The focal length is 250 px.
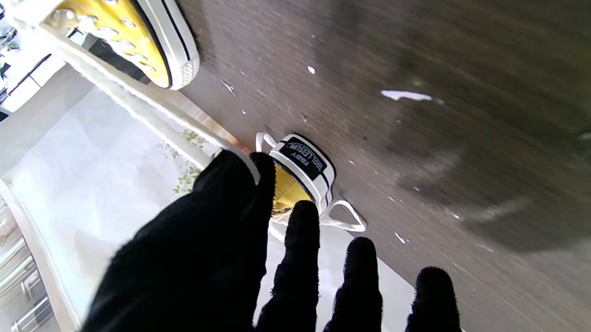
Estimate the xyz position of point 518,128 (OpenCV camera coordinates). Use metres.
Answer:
(0.062, -0.014, 0.067)

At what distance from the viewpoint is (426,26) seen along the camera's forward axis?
63mm

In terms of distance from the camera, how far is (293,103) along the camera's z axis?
0.18 metres

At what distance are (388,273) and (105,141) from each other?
0.73 meters

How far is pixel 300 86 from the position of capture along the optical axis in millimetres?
149

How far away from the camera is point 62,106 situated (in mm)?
710

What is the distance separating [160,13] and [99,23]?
42mm

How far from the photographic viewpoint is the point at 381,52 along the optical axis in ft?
0.27

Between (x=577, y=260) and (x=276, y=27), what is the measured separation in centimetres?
15.2

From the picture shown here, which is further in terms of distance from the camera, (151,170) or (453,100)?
(151,170)

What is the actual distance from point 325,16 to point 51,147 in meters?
0.87

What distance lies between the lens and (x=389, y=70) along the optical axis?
85 millimetres

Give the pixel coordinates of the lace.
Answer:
(139, 110)

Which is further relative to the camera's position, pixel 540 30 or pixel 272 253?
pixel 272 253

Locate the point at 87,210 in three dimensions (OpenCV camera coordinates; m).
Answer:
(-0.477, 0.074, 0.601)

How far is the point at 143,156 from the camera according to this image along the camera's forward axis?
623mm

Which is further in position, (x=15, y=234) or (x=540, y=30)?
(x=15, y=234)

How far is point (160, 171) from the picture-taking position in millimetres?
603
